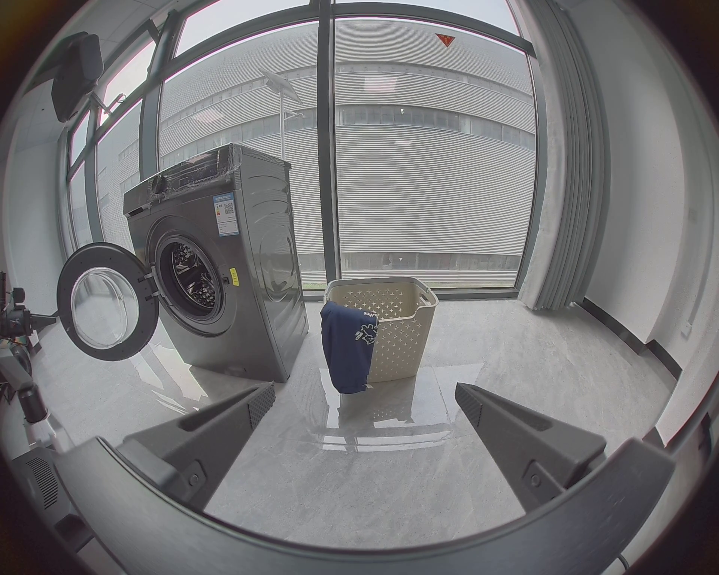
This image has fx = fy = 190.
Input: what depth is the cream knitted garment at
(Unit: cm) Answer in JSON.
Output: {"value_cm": null}
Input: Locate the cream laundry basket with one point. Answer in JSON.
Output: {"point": [409, 321]}
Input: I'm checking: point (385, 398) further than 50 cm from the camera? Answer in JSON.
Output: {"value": true}
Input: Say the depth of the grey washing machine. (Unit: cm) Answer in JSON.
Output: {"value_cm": 48.4}
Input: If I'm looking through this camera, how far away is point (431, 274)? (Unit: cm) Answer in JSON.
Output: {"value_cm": 133.9}
